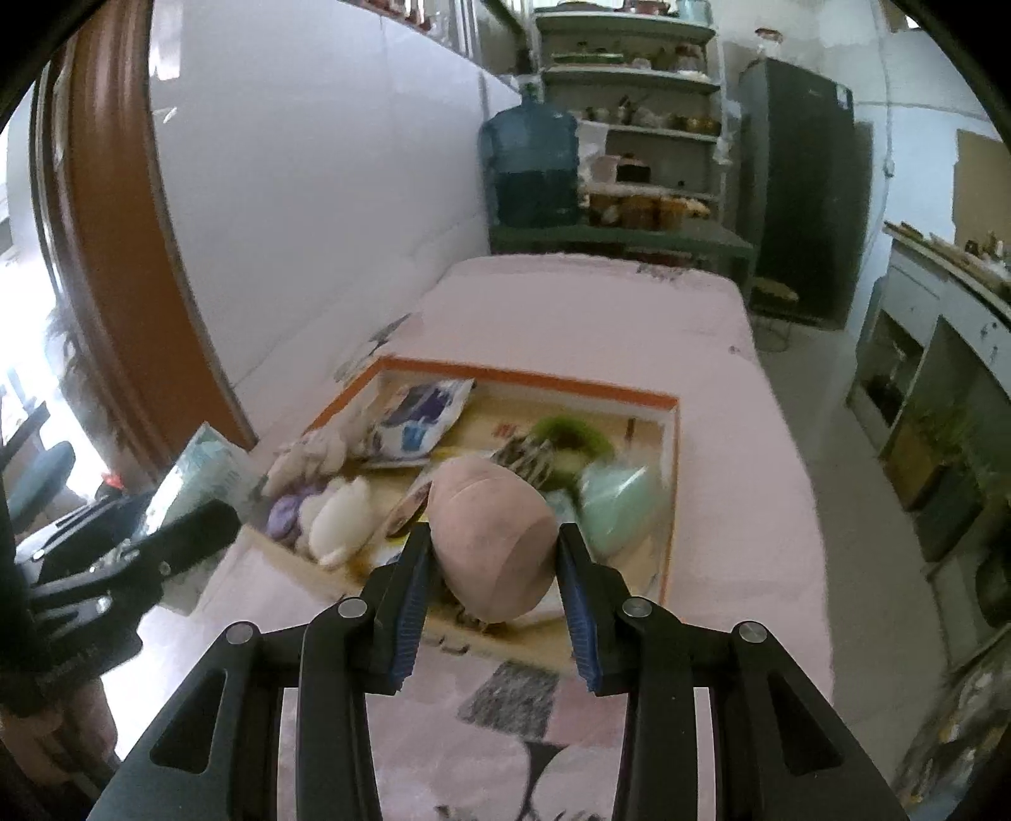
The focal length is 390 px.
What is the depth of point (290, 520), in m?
0.242
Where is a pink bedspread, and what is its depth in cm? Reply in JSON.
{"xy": [458, 745], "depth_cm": 15.5}
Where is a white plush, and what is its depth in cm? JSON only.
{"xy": [345, 523], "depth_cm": 22.1}
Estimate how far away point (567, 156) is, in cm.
92.7
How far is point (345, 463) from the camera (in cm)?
31.6
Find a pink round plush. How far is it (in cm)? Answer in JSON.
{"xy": [493, 525], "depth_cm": 10.0}
